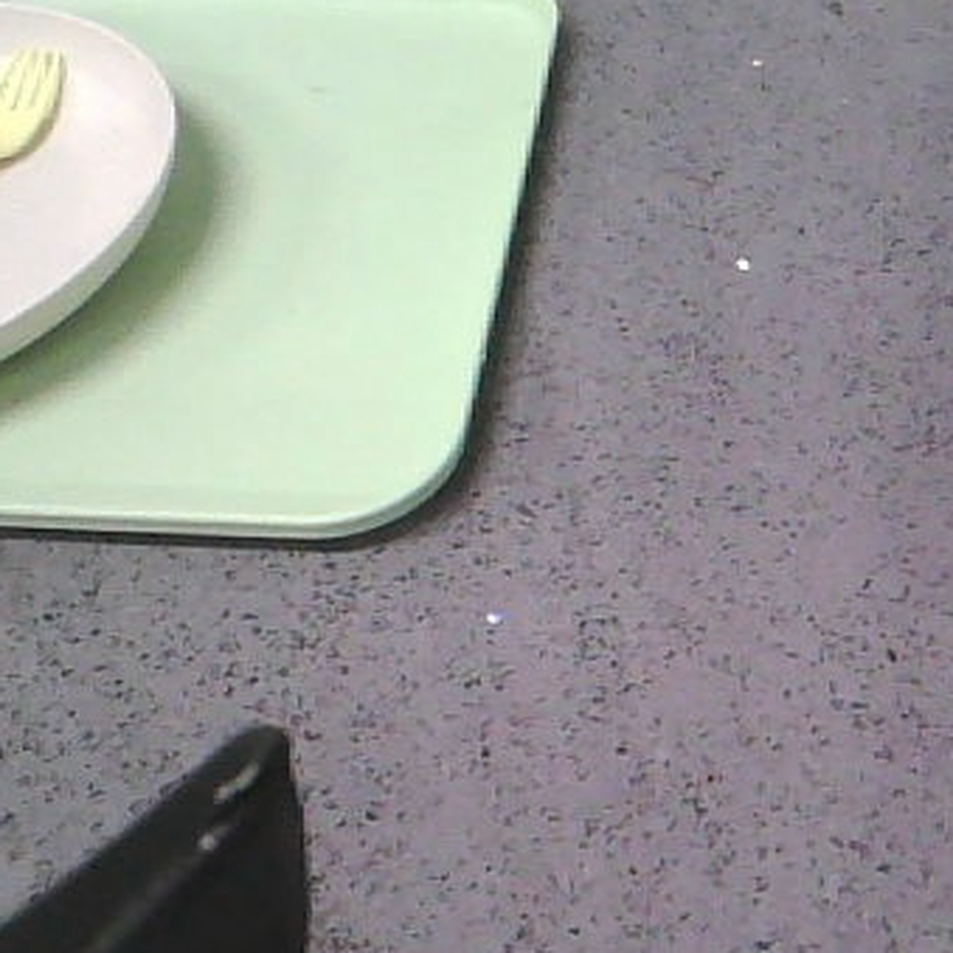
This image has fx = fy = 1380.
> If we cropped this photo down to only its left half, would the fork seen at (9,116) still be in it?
yes
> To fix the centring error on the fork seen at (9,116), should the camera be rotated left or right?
left
